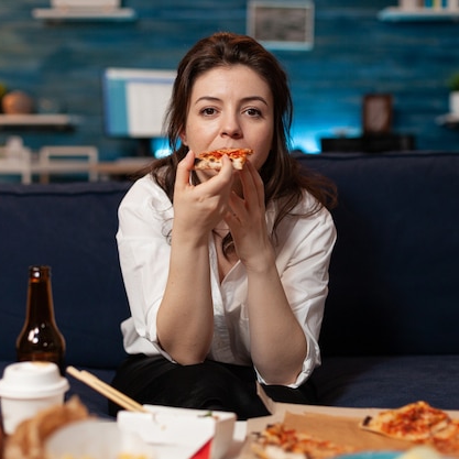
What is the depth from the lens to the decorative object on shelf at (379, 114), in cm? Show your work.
Opposite edges: (378, 93), (378, 134)
Actual size across the view ≈ 30.3 cm
Apparent size = 134 − 93 = 41 px
Focal length ≈ 800 px
Depth = focal length × actual size / apparent size = 800 × 30.3 / 41 = 591.2 cm
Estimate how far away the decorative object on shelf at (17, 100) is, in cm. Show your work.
Opposite edges: (1, 102), (33, 102)
Actual size across the view ≈ 22.8 cm
Apparent size = 33 − 1 = 32 px
Depth = focal length × actual size / apparent size = 800 × 22.8 / 32 = 570.0 cm
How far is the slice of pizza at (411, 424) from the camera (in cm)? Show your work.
Opposite edges: (369, 430), (442, 410)
Actual size across the view ≈ 9.9 cm
Apparent size = √((442 − 369)² + (430 − 410)²) = 76 px
Depth = focal length × actual size / apparent size = 800 × 9.9 / 76 = 104.2 cm
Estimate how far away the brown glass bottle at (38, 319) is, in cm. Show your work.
Opposite edges: (44, 265), (40, 361)
Actual size across the view ≈ 13.6 cm
Apparent size = √((44 − 40)² + (361 − 265)²) = 96 px
Depth = focal length × actual size / apparent size = 800 × 13.6 / 96 = 113.3 cm
